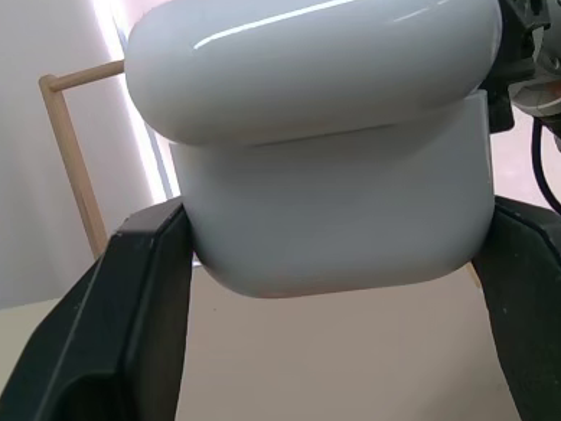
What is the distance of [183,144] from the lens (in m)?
0.08

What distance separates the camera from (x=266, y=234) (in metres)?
0.09

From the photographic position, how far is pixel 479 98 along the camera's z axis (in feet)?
0.27

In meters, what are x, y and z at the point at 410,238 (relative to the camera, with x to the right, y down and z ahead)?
(0.020, 0.004, 0.090)

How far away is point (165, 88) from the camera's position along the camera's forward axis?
2.91 inches

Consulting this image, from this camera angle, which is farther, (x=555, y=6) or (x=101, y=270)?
(x=555, y=6)

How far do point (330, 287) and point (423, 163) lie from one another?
0.03m

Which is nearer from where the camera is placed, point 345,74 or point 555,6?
point 345,74

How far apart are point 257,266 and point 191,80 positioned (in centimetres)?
3.4

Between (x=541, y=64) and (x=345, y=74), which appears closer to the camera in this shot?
(x=345, y=74)

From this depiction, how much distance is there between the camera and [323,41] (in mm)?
71

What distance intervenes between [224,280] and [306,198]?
0.02 metres

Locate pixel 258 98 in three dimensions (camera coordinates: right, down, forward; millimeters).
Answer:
(-3, -15, 74)

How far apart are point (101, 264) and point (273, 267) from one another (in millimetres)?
29

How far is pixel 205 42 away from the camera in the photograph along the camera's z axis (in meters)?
0.07

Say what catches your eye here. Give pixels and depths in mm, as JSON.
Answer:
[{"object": "white case", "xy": [328, 131], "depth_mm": 82}]

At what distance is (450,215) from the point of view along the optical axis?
0.288 ft

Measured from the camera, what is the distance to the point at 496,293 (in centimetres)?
9.0
